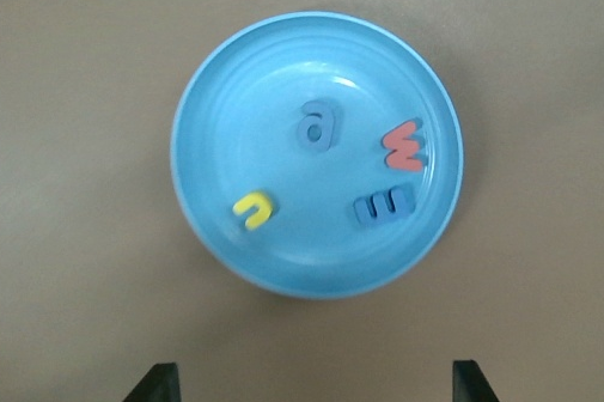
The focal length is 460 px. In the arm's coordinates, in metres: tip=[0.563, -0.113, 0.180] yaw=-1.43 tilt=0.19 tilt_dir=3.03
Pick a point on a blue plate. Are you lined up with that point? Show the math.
Blue plate: pixel (317, 206)
Where the gripper would land: (343, 205)
Gap right in the image ≈ -0.018 m
Gap up in the image ≈ 0.000 m
Image right, in the arm's axes = (cos(yaw), sin(yaw)) = (cos(-1.43), sin(-1.43)) = (0.140, -0.990)
Image up, in the arm's axes = (-sin(yaw), cos(yaw)) = (0.990, 0.140)
Move = gap right × image right + gap up × image up = -0.018 × (0.140, -0.990) + 0.000 × (0.990, 0.140) = (-0.003, 0.018) m
New position = tip + move = (0.563, -0.113) + (-0.003, 0.018) = (0.560, -0.095) m
Length of the move = √((-0.003)² + 0.018²) = 0.018 m
Lined up (within 0.02 m)? 0.018 < 0.02, so yes
